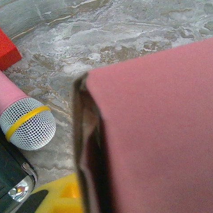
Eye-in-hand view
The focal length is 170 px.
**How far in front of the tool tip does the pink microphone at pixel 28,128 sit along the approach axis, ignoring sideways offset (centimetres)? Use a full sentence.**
In the gripper's forward direction, the gap from the tips to the pink microphone at pixel 28,128 measures 7.1cm.

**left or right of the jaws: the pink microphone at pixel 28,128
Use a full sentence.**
Relative to my fingers, the pink microphone at pixel 28,128 is on my left.

